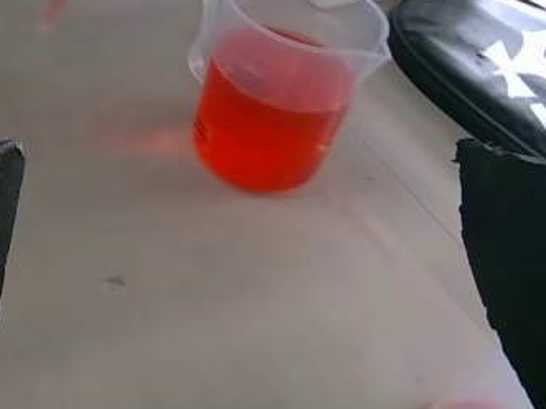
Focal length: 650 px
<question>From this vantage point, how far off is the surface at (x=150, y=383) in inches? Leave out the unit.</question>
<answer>11.0</answer>
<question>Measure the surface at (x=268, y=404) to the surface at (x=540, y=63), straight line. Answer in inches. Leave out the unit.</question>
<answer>14.1</answer>
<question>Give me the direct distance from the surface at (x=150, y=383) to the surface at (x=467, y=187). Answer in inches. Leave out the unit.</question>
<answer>8.2</answer>
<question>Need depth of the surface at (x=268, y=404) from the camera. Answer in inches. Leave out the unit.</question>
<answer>11.4</answer>
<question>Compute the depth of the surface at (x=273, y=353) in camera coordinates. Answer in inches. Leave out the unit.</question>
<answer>12.2</answer>
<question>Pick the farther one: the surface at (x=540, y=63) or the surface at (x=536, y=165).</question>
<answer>surface at (x=540, y=63)</answer>
